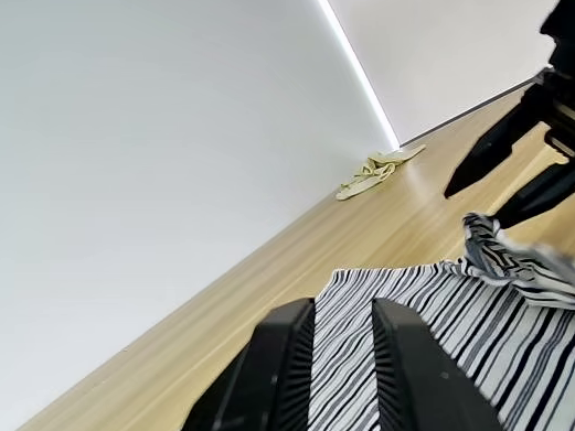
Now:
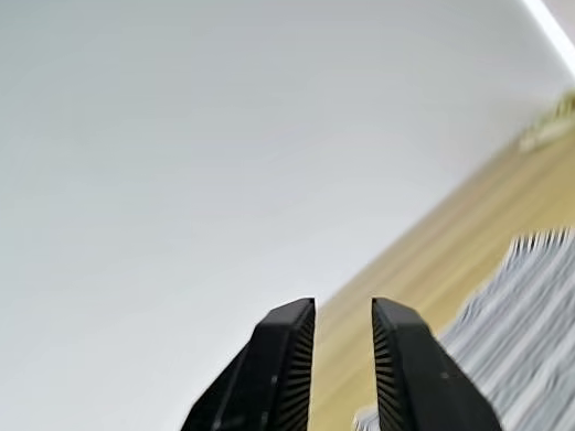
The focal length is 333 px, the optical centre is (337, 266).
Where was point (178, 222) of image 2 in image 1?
out of view
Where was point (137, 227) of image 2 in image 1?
out of view
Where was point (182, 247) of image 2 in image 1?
out of view
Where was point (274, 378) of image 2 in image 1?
on the gripper
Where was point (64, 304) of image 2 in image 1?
out of view
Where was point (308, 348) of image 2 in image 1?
on the gripper
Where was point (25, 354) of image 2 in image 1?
out of view
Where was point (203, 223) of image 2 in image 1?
out of view
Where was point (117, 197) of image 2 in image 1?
out of view
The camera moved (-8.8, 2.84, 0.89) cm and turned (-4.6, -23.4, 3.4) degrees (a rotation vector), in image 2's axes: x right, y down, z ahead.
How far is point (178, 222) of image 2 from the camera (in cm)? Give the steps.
Same point in image 1: out of view, so can't triangulate
Depth: about 65.7 cm
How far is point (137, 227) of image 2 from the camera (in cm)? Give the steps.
Same point in image 1: out of view, so can't triangulate
Depth: about 64.1 cm
